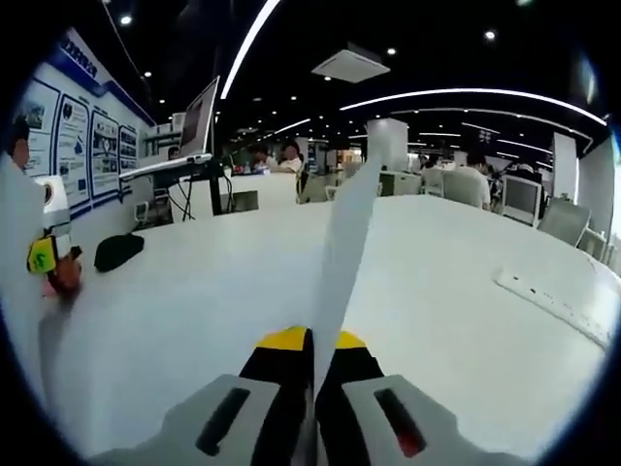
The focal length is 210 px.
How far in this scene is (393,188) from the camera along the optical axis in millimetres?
3259

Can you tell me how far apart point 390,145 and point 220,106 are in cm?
497.4

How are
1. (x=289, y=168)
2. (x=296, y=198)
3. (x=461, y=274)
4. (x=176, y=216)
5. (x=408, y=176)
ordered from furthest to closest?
1. (x=408, y=176)
2. (x=289, y=168)
3. (x=296, y=198)
4. (x=176, y=216)
5. (x=461, y=274)

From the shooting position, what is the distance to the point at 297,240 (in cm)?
28.8

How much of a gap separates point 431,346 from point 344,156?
531.6 cm

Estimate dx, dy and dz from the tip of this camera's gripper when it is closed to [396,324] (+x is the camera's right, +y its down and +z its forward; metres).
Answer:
(0.052, 0.010, 0.003)

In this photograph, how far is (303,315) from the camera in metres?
0.14

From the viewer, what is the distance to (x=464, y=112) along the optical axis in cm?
339.6

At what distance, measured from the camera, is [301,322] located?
5.40 inches

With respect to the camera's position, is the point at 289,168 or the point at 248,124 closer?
the point at 289,168

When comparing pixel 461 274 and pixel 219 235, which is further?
pixel 219 235

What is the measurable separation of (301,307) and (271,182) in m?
1.79

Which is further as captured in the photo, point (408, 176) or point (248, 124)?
point (248, 124)

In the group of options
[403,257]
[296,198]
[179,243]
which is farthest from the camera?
[296,198]

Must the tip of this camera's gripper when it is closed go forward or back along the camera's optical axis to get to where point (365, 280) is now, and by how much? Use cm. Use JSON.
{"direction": "forward", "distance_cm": 6.3}

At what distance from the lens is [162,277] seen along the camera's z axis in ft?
0.59

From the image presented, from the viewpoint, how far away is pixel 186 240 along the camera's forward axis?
11.08 inches

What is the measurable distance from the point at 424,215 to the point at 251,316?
0.46m

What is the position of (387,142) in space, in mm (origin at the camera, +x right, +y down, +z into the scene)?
(2284, -2779, 5338)

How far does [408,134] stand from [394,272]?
6626 mm

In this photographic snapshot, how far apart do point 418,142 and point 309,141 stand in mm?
3279

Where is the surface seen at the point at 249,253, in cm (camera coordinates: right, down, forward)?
(-7.6, 2.3, 24.5)

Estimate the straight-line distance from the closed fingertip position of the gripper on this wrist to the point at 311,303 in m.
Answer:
0.03

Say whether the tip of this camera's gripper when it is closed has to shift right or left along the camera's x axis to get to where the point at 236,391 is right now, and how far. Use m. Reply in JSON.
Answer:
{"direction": "left", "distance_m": 0.038}

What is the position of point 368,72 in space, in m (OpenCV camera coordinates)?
(0.913, -2.601, 2.391)

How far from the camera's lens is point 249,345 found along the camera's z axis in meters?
0.12

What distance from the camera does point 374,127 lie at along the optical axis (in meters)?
5.12
